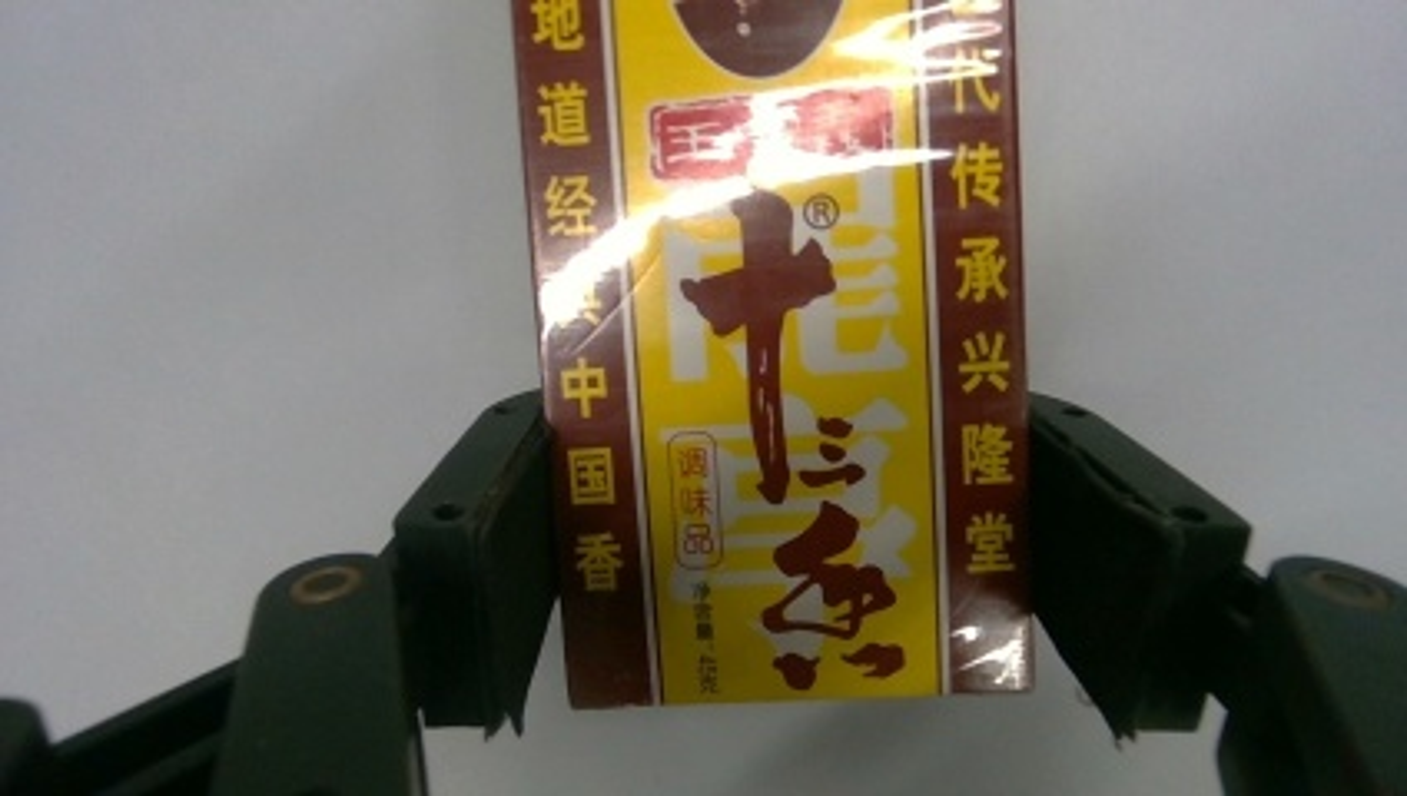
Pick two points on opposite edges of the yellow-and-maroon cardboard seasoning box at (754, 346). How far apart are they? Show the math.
Actual size ≈ 4.9 cm
Edges: (543, 354), (1020, 337)
Apparent size = √((1020 − 543)² + (354 − 337)²) = 477 px
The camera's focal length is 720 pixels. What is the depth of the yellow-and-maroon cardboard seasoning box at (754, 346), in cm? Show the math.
Distance = focal length × actual size ÷ apparent size = 720 × 4.9 ÷ 477 = 7.4 cm
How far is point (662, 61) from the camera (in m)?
0.071
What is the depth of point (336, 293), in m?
0.114
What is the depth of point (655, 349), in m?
0.075
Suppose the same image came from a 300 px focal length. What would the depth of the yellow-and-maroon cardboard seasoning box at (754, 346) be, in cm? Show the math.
Distance = focal length × actual size ÷ apparent size = 300 × 4.9 ÷ 477 = 3.1 cm
